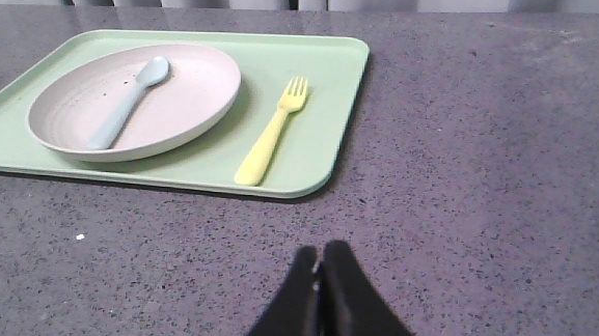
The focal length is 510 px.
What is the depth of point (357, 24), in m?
0.642
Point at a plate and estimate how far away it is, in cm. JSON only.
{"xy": [179, 108], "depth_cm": 50.0}
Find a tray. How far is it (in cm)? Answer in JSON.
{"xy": [201, 165], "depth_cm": 43.3}
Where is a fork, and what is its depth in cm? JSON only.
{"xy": [250, 174], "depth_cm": 40.7}
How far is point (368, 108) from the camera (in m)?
0.488
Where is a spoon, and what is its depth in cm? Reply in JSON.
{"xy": [153, 74], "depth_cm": 54.6}
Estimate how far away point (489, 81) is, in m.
0.510
